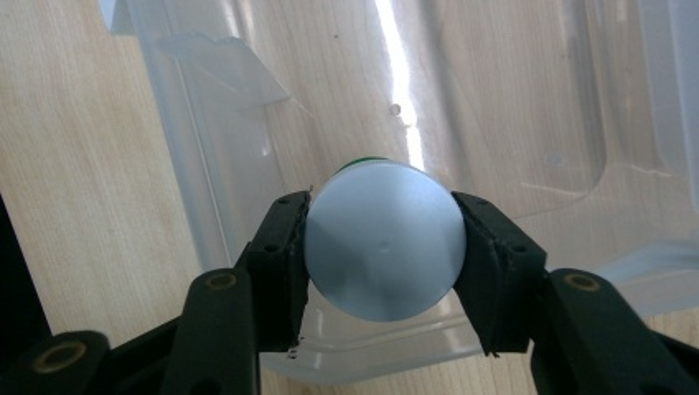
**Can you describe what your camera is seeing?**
My black gripper is holding a round object with a pale grey top over a clear plastic bin on a light wood-grain surface.

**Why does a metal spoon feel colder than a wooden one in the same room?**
Metal conducts heat away from your hand faster than wood does.

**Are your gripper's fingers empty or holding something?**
They're holding something, gripping it from both sides.

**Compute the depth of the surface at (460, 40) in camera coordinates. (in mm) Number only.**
186

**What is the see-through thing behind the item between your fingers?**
It's a clear plastic bin.

